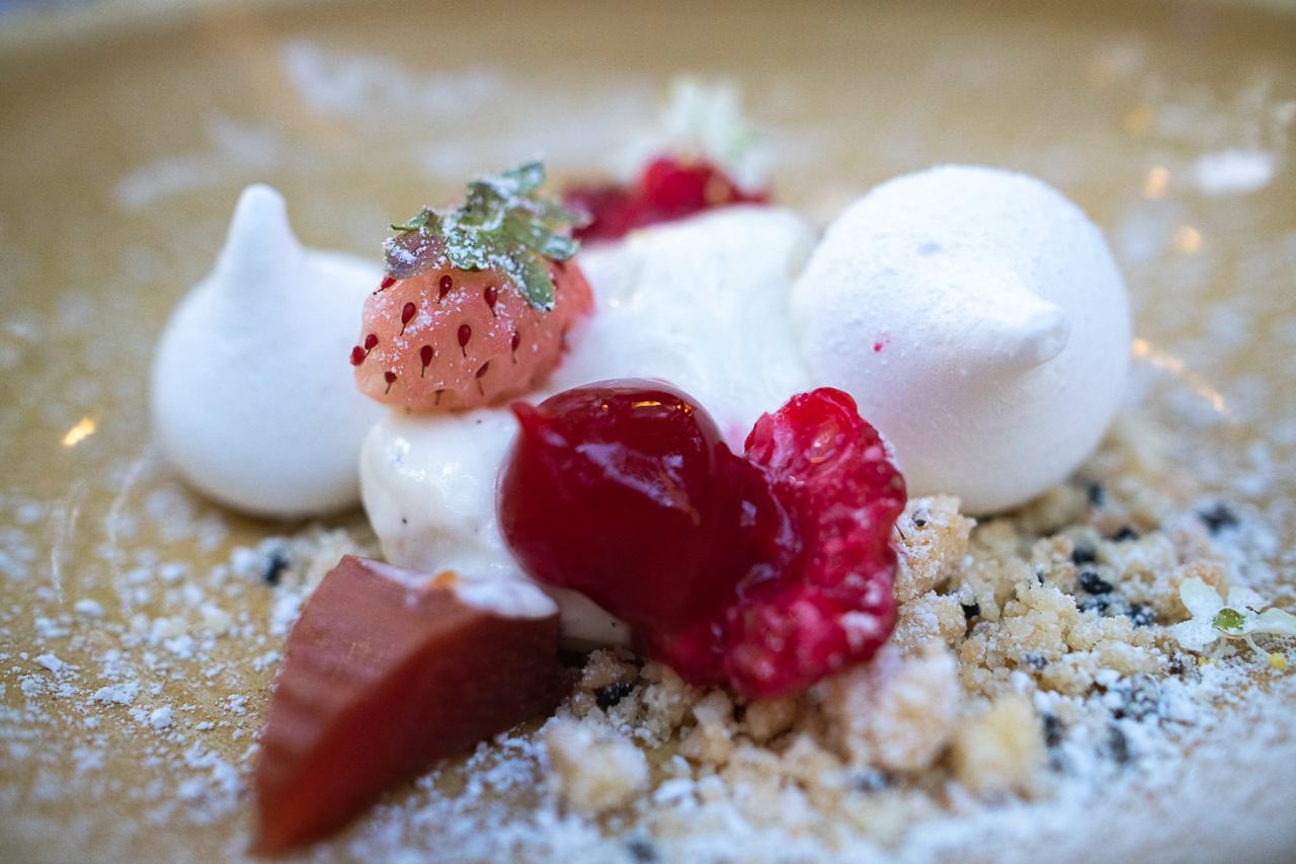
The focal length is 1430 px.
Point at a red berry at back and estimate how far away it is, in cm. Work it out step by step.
Location: (657, 198)
Edges: (572, 206), (763, 192)
Span in the image = sqrt((763 - 572)^2 + (206 - 192)^2) = 192 px
Actual span: about 2.4 cm
Depth = focal length * actual span / span in the image = 1430 * 2.4 / 192 = 17.9 cm
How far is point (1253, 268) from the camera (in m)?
0.187
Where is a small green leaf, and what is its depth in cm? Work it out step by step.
Location: (494, 232)
Edges: (388, 245), (587, 222)
Span in the image = sqrt((587 - 388)^2 + (245 - 222)^2) = 200 px
Actual span: about 1.9 cm
Depth = focal length * actual span / span in the image = 1430 * 1.9 / 200 = 13.6 cm
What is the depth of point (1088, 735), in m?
0.122
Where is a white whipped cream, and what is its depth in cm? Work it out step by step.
Location: (633, 332)
Edges: (384, 554), (811, 231)
Span in the image = sqrt((811 - 384)^2 + (554 - 231)^2) = 535 px
Actual span: about 5.3 cm
Depth = focal length * actual span / span in the image = 1430 * 5.3 / 535 = 14.2 cm
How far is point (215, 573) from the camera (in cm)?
15.0
